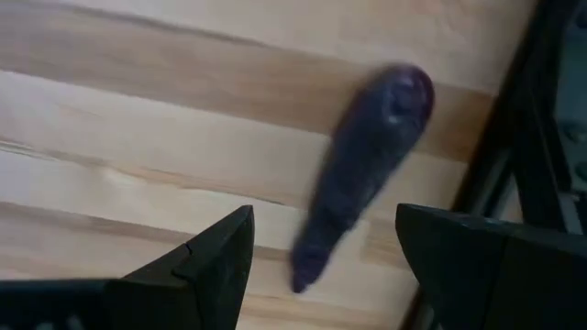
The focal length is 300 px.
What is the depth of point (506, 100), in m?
0.173
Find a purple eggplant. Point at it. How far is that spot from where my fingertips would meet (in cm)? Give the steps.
Where the fingertips would meet: at (328, 216), depth: about 10.9 cm
Purple eggplant: at (368, 165), depth: about 16.8 cm
Ahead = object depth - fingertip depth = 16.8 - 10.9 = 5.9 cm
Right of the fingertips: about 2.8 cm
Down from the fingertips: about -1.9 cm
Straight-line distance = sqrt(ahead^2 + right^2 + down^2) = sqrt(5.9^2 + 2.8^2 + (-1.9)^2) = 6.8 cm
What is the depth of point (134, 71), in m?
0.172
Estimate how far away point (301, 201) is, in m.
0.201
